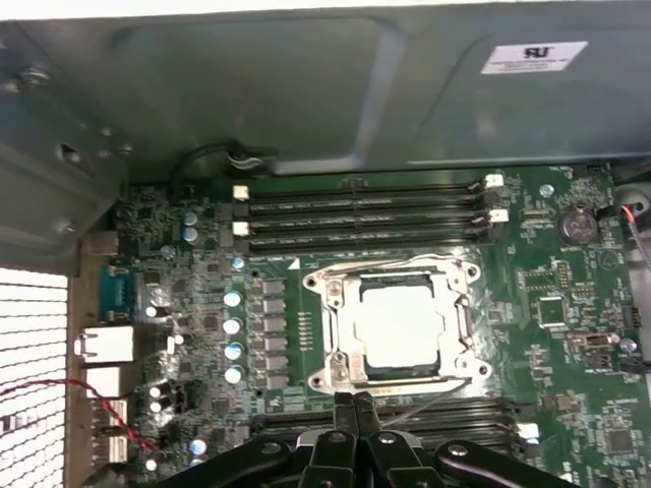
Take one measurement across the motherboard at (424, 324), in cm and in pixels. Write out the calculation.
Real size ~ 29.7 cm
Endpoints: (101, 324), (640, 325)
Size in the image = sqrt((640 - 101)**2 + (325 - 324)**2) = 539 px
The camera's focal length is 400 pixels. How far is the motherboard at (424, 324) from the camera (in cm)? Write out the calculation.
Depth = focal length * real size / size in the image = 400 * 29.7 / 539 = 22.0 cm
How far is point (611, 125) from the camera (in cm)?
20.0
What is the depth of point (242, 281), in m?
0.231
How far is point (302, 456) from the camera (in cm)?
10.7
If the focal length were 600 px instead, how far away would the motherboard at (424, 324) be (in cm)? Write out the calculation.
Depth = focal length * real size / size in the image = 600 * 29.7 / 539 = 33.1 cm
